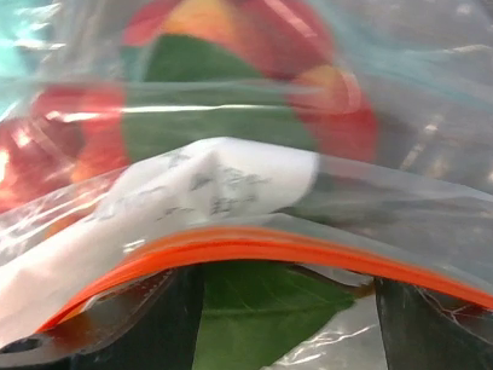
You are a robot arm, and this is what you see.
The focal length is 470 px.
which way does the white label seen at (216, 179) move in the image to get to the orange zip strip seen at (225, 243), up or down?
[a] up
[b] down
b
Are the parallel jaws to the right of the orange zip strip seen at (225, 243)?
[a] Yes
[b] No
a
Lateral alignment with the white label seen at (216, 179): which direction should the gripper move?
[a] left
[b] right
a
